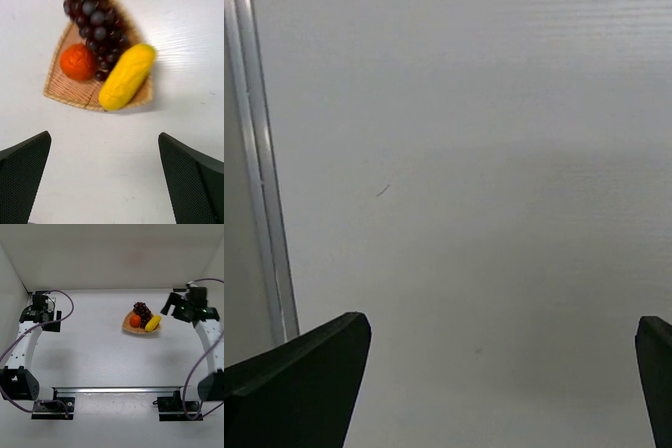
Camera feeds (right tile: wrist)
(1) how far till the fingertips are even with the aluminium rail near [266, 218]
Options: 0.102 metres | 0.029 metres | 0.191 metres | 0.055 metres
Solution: 0.191 metres
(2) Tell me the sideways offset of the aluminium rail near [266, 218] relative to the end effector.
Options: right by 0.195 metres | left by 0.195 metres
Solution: left by 0.195 metres
